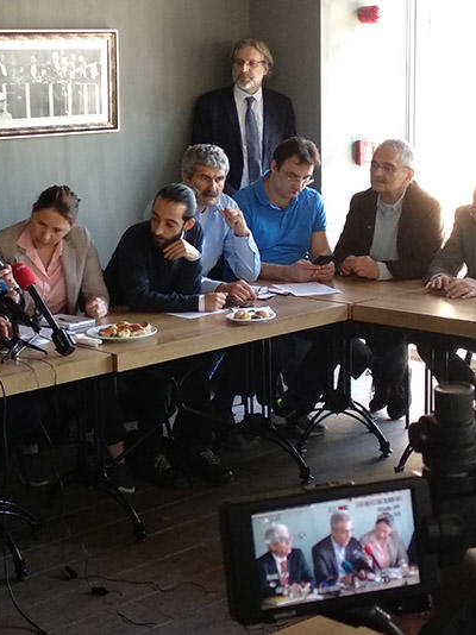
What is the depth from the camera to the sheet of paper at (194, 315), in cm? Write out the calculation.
Edge pixels: (169, 315), (230, 311)
Real size parallel to the image plane ≈ 23.0 cm
Size in the image = √((230 - 169)² + (315 - 311)²) = 61 px
Focal length ≈ 1090 px
Depth = focal length · real size / size in the image = 1090 · 23.0 / 61 = 411.0 cm
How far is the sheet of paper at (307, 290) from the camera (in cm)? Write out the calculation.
Edge pixels: (267, 290), (339, 290)
Real size parallel to the image plane ≈ 29.8 cm
Size in the image = 339 - 267 = 72 px
Depth = focal length · real size / size in the image = 1090 · 29.8 / 72 = 451.1 cm
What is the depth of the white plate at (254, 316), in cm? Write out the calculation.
Edge pixels: (225, 317), (276, 314)
Real size parallel to the image plane ≈ 18.4 cm
Size in the image = √((276 - 225)² + (317 - 314)²) = 51 px
Depth = focal length · real size / size in the image = 1090 · 18.4 / 51 = 393.3 cm
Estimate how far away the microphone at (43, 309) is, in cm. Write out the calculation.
Edge pixels: (15, 263), (70, 354)
Real size parallel to the image plane ≈ 33.7 cm
Size in the image = √((70 - 15)² + (354 - 263)²) = 106 px
Depth = focal length · real size / size in the image = 1090 · 33.7 / 106 = 346.5 cm
